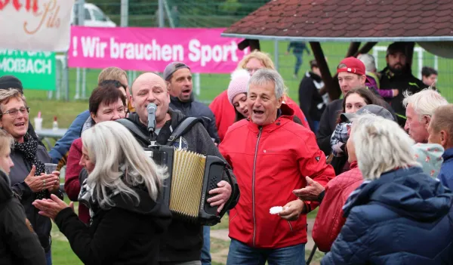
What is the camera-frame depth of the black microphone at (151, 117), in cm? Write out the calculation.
Edge pixels: (151, 102), (151, 134)
Real span across the view ≈ 20.3 cm
Apparent span = 134 − 102 = 32 px
Focal length ≈ 1220 px
Depth = focal length × real span ÷ apparent span = 1220 × 20.3 ÷ 32 = 773.9 cm
